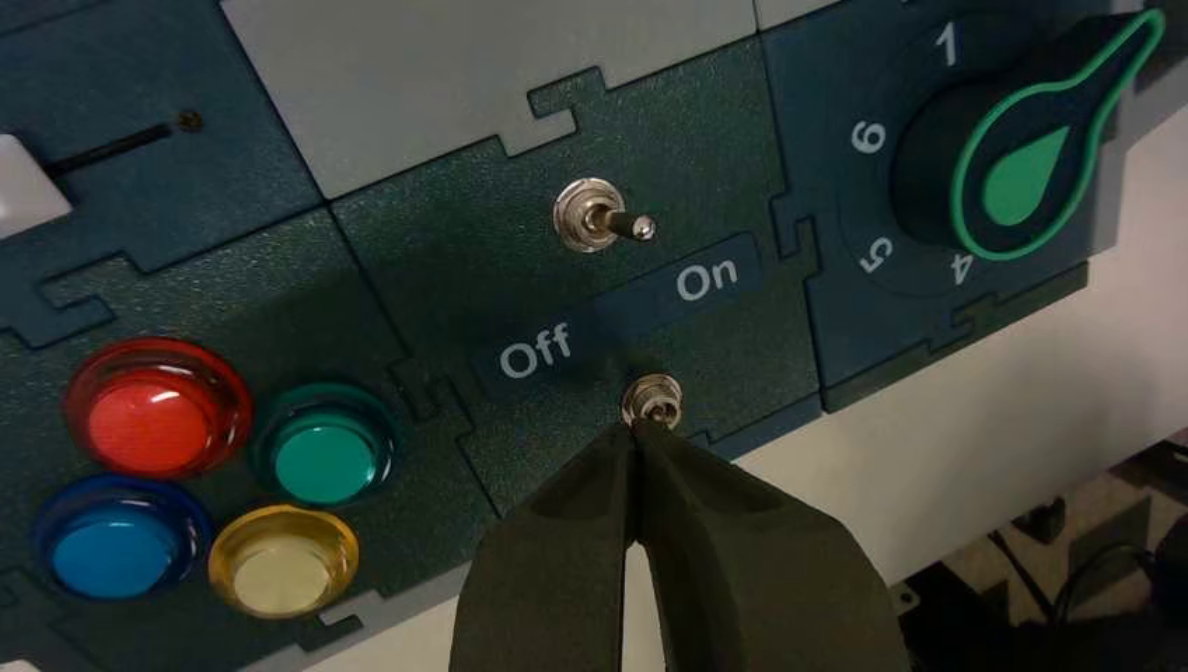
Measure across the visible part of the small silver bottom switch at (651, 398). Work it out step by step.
True span ≈ 1.6 cm
Edge pixels: (623, 396), (681, 402)
Apparent span = √((681 - 623)² + (402 - 396)²) = 58 px
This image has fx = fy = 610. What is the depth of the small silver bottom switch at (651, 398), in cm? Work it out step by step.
Distance from the camera = focal length · true span / apparent span = 610 · 1.6 / 58 = 16.8 cm
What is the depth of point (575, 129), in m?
0.130
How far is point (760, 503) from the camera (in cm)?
9.1
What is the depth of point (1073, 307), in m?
0.322
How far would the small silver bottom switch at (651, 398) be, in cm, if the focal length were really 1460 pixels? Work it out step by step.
Distance from the camera = focal length · true span / apparent span = 1460 · 1.6 / 58 = 40.3 cm
